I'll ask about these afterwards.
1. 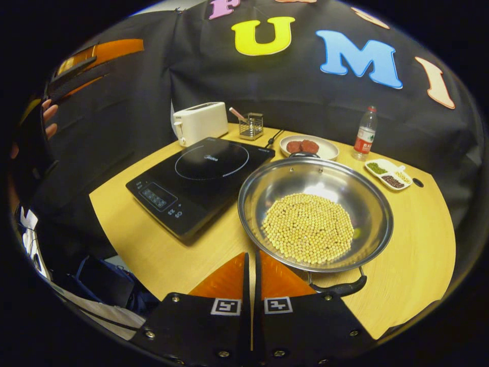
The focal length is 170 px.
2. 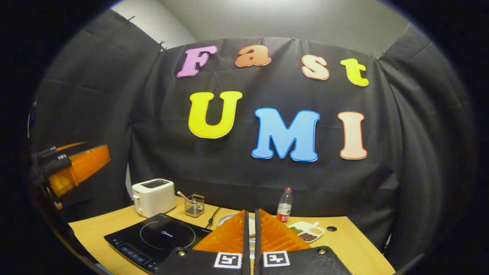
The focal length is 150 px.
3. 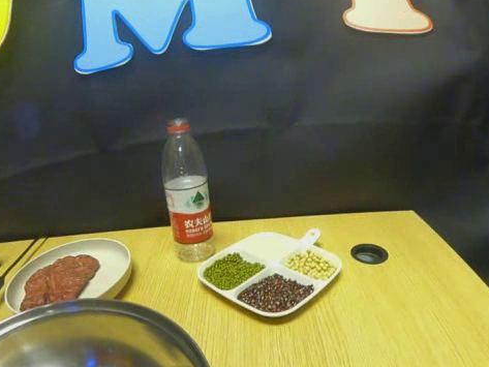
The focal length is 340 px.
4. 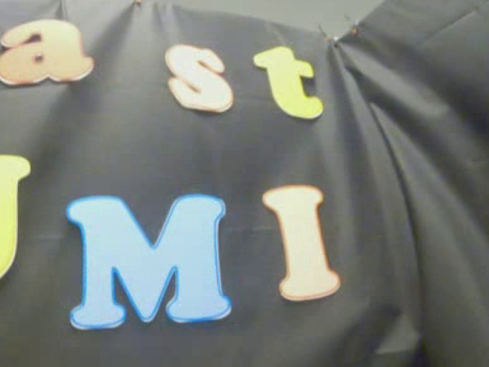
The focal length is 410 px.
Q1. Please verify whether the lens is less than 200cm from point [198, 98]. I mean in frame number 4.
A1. Yes

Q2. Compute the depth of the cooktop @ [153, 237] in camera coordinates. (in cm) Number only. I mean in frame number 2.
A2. 31.8

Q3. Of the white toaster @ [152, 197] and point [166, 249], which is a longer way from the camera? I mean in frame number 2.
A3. white toaster @ [152, 197]

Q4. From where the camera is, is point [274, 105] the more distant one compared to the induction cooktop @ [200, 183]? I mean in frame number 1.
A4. Yes

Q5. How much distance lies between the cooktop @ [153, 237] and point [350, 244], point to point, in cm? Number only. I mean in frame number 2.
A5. 74.5

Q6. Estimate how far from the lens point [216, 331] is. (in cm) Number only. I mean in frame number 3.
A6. 32.4

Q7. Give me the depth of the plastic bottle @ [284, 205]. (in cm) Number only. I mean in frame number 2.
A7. 58.9

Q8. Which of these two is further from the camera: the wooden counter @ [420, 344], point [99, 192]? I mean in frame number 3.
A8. point [99, 192]

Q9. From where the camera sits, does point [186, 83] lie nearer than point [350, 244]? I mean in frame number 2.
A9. No

